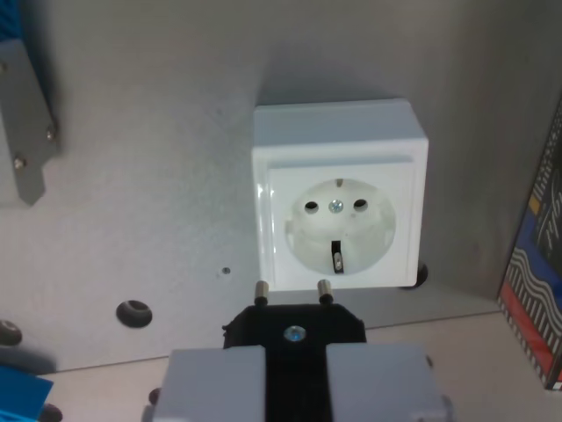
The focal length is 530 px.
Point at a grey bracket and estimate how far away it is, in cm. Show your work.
Pixel: (28, 145)
Edge pixels: (28, 58), (28, 204)
Apparent span = 204 − 58 = 146 px
Actual span ≈ 5.5 cm
Depth = focal length × actual span ÷ apparent span = 530 × 5.5 ÷ 146 = 20.0 cm
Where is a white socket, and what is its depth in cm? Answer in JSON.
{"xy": [340, 166], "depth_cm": 18.1}
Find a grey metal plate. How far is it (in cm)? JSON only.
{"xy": [154, 83], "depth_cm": 21.9}
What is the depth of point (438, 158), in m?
0.235
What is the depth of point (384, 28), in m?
0.209
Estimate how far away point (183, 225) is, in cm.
25.1
